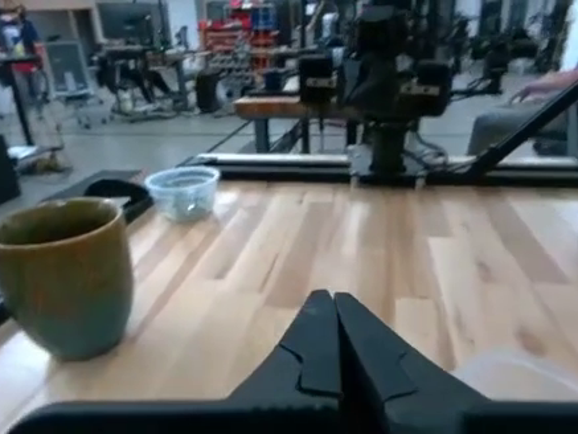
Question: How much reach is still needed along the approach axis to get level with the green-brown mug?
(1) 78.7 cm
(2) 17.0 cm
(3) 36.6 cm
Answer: (2) 17.0 cm

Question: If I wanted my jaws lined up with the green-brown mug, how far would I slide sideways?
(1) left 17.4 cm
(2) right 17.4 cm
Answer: (1) left 17.4 cm

